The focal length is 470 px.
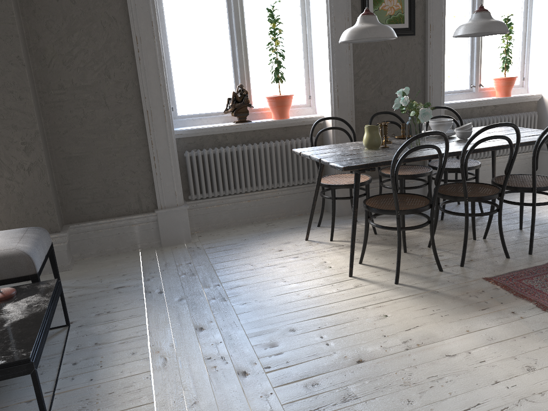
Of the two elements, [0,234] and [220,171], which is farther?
[220,171]

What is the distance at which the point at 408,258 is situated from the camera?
327 centimetres

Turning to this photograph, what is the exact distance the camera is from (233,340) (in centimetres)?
238

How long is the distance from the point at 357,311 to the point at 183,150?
217 cm

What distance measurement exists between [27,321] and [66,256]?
146cm

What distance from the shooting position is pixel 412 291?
9.10ft

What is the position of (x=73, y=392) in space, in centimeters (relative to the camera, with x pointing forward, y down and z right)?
(207, 82, -97)

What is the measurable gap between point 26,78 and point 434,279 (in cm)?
295

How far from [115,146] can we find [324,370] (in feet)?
7.99

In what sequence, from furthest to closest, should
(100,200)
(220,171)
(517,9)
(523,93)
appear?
(517,9) → (523,93) → (220,171) → (100,200)

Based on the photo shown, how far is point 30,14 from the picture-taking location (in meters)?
3.24

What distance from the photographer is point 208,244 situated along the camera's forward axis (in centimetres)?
384

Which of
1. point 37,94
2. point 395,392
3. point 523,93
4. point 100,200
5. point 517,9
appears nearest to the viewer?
point 395,392

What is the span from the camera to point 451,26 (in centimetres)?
875

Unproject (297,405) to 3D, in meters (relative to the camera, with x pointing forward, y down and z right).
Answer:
(1.88, 0.80, 0.01)

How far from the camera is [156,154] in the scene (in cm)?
370

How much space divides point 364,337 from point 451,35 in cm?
794

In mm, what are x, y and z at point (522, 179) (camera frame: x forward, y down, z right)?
(3394, -186, 1630)

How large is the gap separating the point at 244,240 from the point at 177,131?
1.05 meters

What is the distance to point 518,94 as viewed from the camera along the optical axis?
5177 mm

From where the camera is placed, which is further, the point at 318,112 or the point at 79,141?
the point at 318,112

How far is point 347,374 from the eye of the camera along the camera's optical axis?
2054 millimetres

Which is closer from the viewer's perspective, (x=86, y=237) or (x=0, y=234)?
(x=0, y=234)
